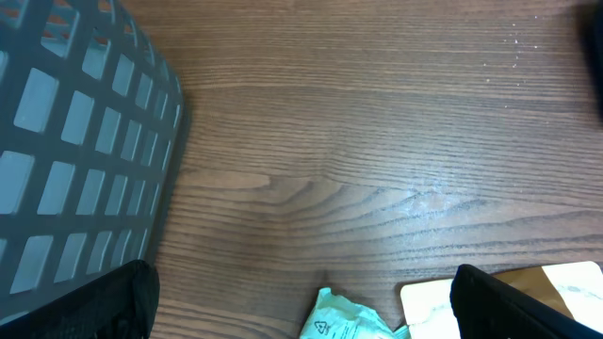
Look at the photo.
spatial distance the surface at <105, 210> to the surface at <73, 173> (centimeters) = 3.6
viewer distance to the surface at <468, 217> (centimeters) = 25.5
depth to the surface at <105, 210> (centimeters) = 18.4
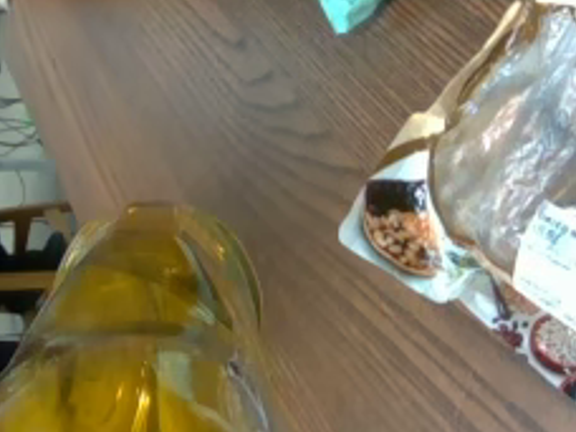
spatial distance the surface at <476, 188> to the surface at <317, 39> (centimeters) = 16.4
viewer distance to the surface at <317, 39> (centimeters) = 43.7
depth to the surface at <511, 92> (centimeters) = 30.2
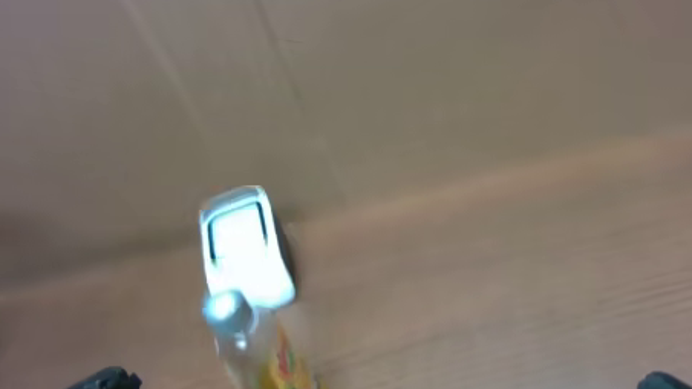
spatial distance the surface at <251, 84> to the surface at <161, 173> (centimeters) = 19.7
viewer distance to the surface at <452, 281> (centimeters) = 52.6
depth to the surface at <371, 357> (centimeters) = 48.3
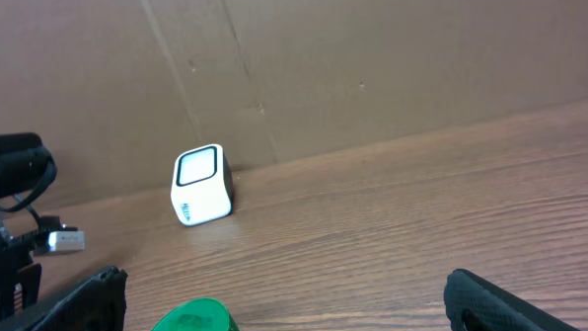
spatial distance the surface at <149, 236> to the surface at <484, 307> (centimeters) = 54.7
viewer distance to the surface at <370, 47> (centimeters) = 54.7
depth to the surface at <149, 236> (centimeters) = 53.3
